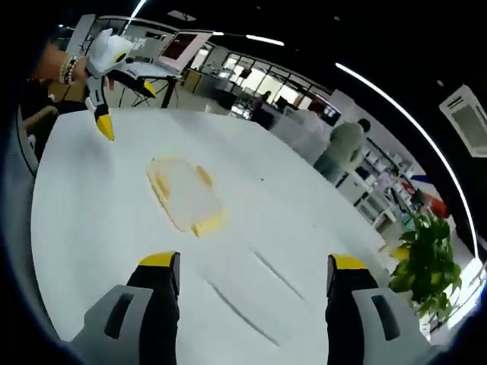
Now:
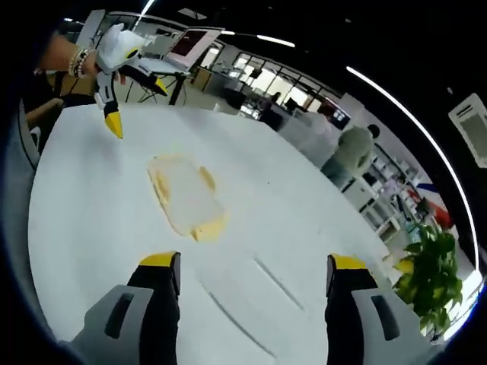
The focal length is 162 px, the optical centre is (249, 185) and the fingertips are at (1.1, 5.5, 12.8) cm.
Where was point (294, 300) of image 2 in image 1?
[295, 291]
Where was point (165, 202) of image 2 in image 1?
[165, 201]
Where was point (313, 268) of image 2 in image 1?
[312, 262]
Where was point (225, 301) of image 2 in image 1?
[228, 292]
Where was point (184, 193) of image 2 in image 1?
[183, 192]
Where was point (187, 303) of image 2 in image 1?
[186, 301]
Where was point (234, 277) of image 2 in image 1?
[235, 270]
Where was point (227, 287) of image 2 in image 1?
[228, 279]
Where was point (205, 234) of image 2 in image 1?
[205, 229]
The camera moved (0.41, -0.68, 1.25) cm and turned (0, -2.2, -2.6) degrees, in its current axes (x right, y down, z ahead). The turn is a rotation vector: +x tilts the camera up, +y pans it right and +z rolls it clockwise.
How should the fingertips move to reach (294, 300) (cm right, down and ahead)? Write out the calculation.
Same point in image 1: (295, 291)
Lens distortion: too large to triangulate
Estimated depth ≈ 22.0 cm
Right of the camera ≈ 7.8 cm
Down from the camera ≈ 20.1 cm
Offset = (right, down, depth) - fingertips = (7.8, 20.1, 22.0) - (1.1, 5.5, 12.8) = (6.7, 14.6, 9.2) cm
Is that point where the fingertips would close? no
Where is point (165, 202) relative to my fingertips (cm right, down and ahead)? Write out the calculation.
Same point in image 1: (165, 201)
Lens distortion: small
With the camera's turn undone = (165, 201) rotated by (0, 2.2, 2.6) degrees = (172, 197)
Parallax in x = 172 - 165 = 7 px, too small to triangulate
Estimated depth ≈ 23.3 cm
Right of the camera ≈ -13.5 cm
Down from the camera ≈ 2.8 cm
Offset = (right, down, depth) - fingertips = (-13.5, 2.8, 23.3) - (1.1, 5.5, 12.8) = (-14.6, -2.7, 10.5) cm
Is that point where the fingertips would close? no
